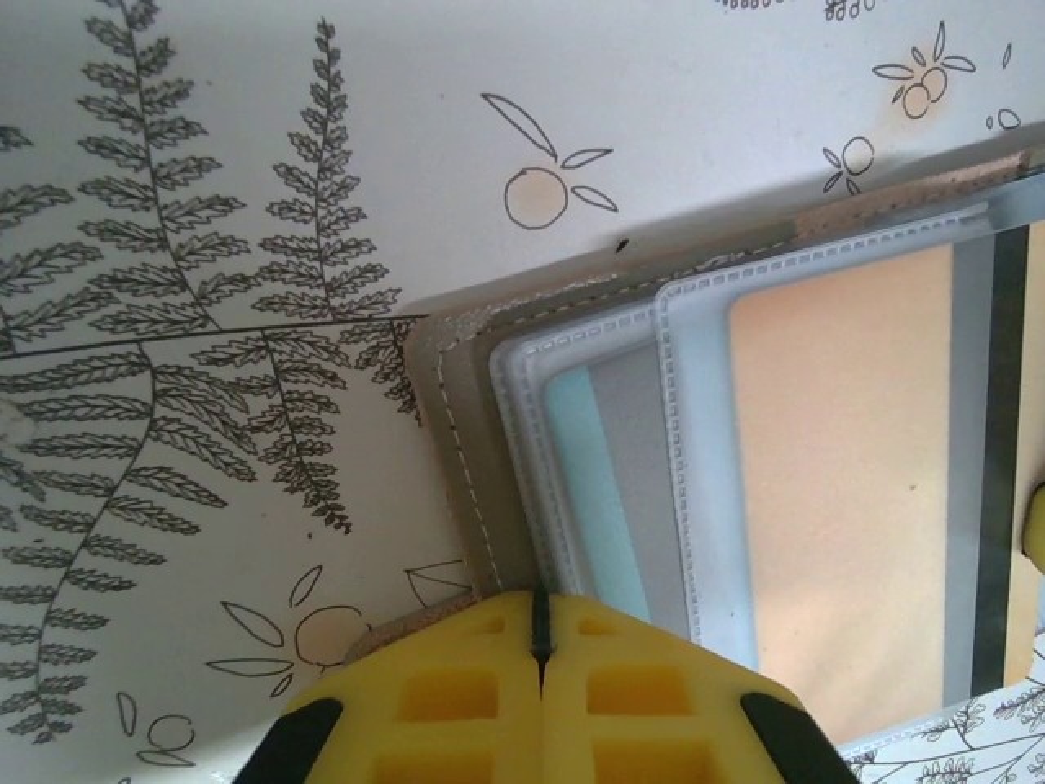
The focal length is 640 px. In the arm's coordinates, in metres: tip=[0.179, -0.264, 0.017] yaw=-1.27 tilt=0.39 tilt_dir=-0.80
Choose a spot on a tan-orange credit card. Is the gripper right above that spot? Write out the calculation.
Tan-orange credit card: at (849, 459)
Going straight down, the gripper lands at: (526, 603)
Gap right in the image ~ 0.049 m
Gap up in the image ~ 0.020 m
Image right, in the arm's axes = (cos(yaw), sin(yaw)) = (cos(-1.27), sin(-1.27)) = (0.296, -0.955)
Image up, in the arm's axes = (-sin(yaw), cos(yaw)) = (0.955, 0.296)
Move = gap right * image right + gap up * image up = 0.049 * (0.296, -0.955) + 0.020 * (0.955, 0.296) = (0.034, -0.041) m
Target = tip + move = (0.179, -0.264) + (0.034, -0.041) = (0.213, -0.305) m
Distance to move = sqrt(0.034**2 + (-0.041)**2) = 0.053 m
Lined up (within 0.02 m)? 0.053 >= 0.02, so no
